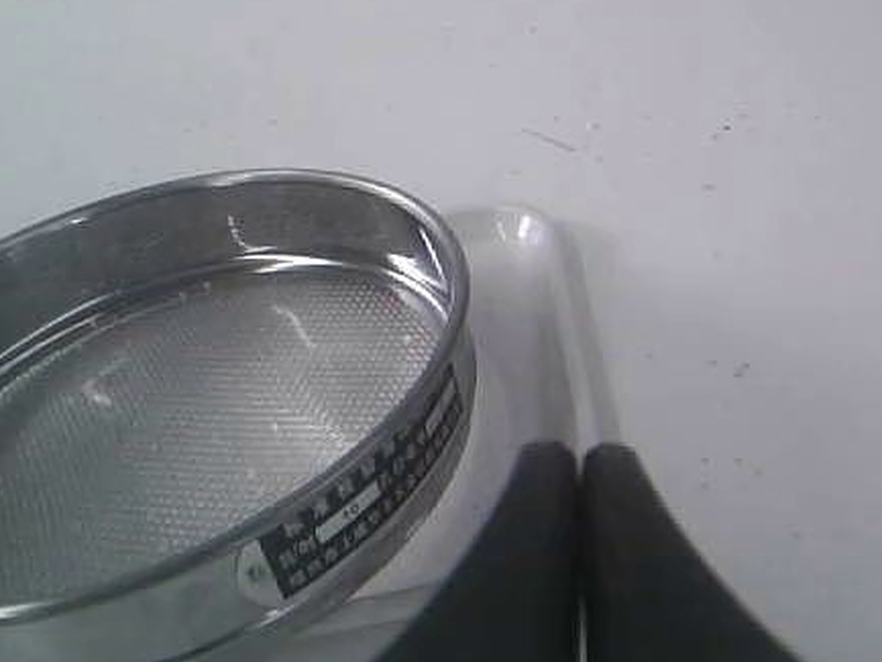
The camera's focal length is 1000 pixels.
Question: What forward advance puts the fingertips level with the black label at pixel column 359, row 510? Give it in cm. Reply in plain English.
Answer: 12.9 cm from the fingertips.

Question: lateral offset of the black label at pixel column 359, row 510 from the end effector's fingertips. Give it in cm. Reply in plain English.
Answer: Roughly 5.6 cm to the left for the black label at pixel column 359, row 510.

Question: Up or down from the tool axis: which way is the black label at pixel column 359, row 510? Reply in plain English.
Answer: For pointing at the black label at pixel column 359, row 510, the required vertical shift in gripper coordinates is down.

